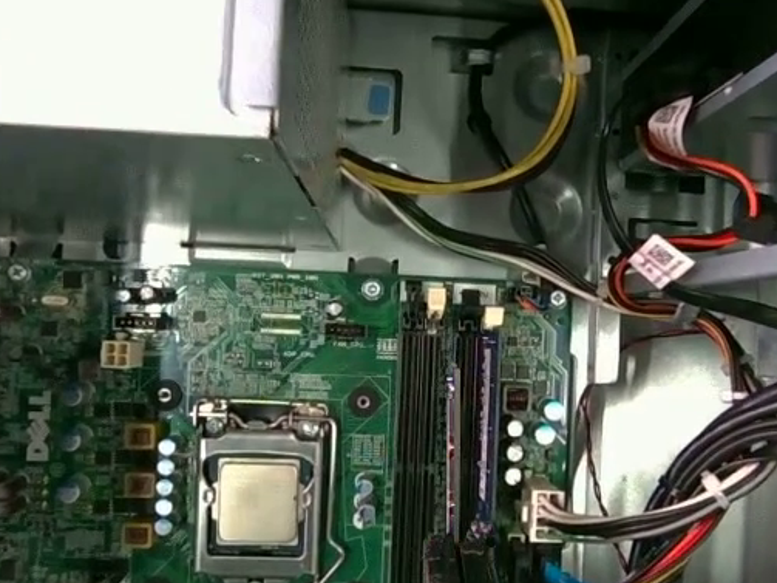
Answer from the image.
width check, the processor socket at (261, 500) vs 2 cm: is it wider yep
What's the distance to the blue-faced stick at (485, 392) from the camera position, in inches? About 8.7 in.
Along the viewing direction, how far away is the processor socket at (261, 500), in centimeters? Close to 22.7 cm.
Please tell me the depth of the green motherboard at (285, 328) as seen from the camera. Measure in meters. It's about 0.234 m away.
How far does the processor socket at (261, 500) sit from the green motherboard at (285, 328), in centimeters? Around 6.5 cm, point to point.
